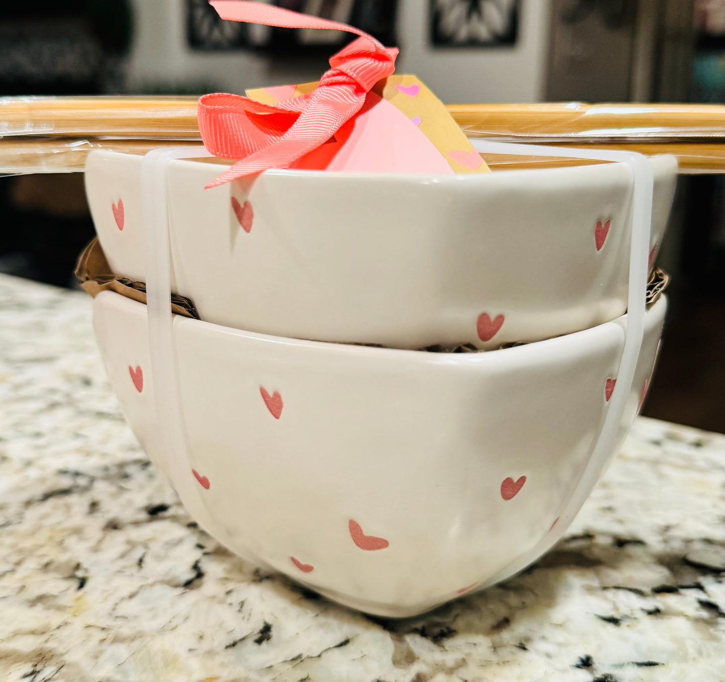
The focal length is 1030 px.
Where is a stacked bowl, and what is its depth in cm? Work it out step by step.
Position in the image: (381, 364)
Edges: (103, 351), (651, 368)
Size in pixels = √((651 − 103)² + (368 − 351)²) = 548 px
Actual size ≈ 13.9 cm
Depth = focal length × actual size ÷ size in pixels = 1030 × 13.9 ÷ 548 = 26.1 cm
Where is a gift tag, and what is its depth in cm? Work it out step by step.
Position in the image: (388, 131)
Edges: (247, 94), (481, 157)
Size in pixels = √((481 − 247)² + (157 − 94)²) = 242 px
Actual size ≈ 6.8 cm
Depth = focal length × actual size ÷ size in pixels = 1030 × 6.8 ÷ 242 = 28.9 cm
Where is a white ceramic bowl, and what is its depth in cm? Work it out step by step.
Position in the image: (390, 250)
Edges: (99, 237), (656, 246)
Size in pixels = √((656 − 99)² + (246 − 237)²) = 557 px
Actual size ≈ 13.6 cm
Depth = focal length × actual size ÷ size in pixels = 1030 × 13.6 ÷ 557 = 25.1 cm
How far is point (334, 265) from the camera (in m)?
0.249
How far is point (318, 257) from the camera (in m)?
0.249
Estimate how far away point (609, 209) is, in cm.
25.9
